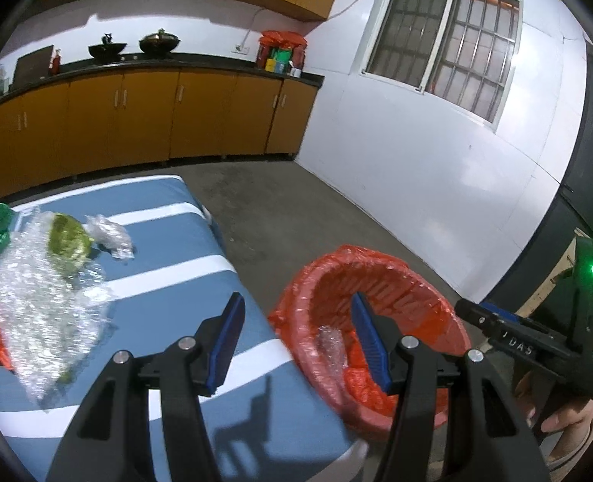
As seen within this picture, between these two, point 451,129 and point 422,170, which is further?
point 422,170

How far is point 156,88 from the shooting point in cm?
103.9

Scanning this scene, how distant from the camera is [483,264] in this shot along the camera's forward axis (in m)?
1.06

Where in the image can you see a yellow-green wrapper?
[68, 243]

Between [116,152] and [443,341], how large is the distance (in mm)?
1802

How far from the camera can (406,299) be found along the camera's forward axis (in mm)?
378

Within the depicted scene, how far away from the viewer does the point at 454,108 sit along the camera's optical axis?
3.286 feet

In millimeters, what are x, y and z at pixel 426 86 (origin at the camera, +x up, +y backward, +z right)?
(1045, -1153, 876)

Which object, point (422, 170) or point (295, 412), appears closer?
point (295, 412)

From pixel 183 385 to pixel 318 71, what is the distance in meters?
2.26

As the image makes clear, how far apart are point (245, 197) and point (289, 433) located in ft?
4.50

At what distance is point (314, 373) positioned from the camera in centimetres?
19.1

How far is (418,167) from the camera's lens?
1.28 m

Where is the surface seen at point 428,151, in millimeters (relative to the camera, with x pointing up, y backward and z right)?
(548, -1204, 808)

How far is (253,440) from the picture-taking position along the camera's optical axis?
13.2cm

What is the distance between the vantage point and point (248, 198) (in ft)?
4.65

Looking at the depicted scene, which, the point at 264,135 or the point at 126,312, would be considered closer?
the point at 126,312

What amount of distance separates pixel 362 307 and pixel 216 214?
1214 mm
